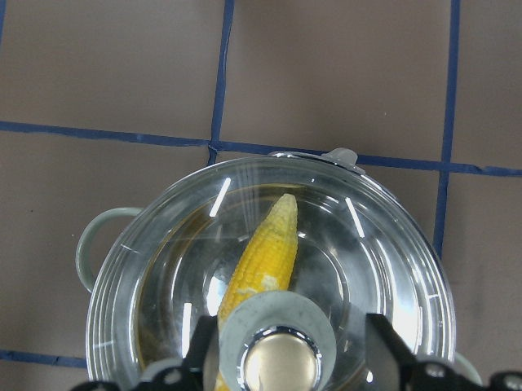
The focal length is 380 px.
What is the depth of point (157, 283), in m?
0.294
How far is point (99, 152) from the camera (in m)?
0.400
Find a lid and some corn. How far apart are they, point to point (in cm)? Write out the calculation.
Lid: pixel (364, 260), depth ≈ 34.0 cm
Corn: pixel (263, 269), depth ≈ 29.8 cm
Difference in the image plane ≈ 9.1 cm
Depth difference = 34.0 − 29.8 = 4.2 cm
Distance = √(difference in the image plane² + depth difference²) = √(9.1² + 4.2²) = 10.0 cm
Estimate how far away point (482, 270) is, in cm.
39.1
